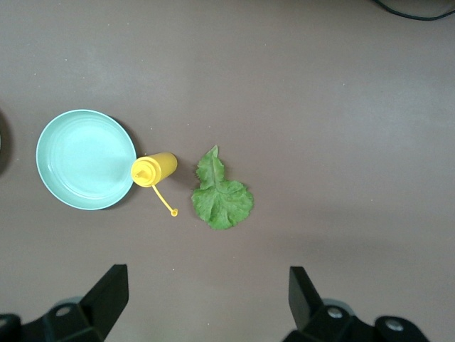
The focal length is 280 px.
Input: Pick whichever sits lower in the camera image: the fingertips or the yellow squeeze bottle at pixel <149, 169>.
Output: The fingertips
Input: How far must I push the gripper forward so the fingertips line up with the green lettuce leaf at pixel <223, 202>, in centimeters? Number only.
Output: 39.6
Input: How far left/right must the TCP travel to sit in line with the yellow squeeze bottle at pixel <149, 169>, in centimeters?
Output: left: 10.6
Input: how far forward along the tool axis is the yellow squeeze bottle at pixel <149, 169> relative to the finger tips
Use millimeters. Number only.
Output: 256
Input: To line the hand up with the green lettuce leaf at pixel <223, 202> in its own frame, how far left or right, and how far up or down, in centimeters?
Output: right: 0.3 / down: 4.9
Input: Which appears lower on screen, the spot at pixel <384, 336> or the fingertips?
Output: The spot at pixel <384, 336>
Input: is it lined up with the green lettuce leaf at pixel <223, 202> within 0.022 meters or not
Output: No
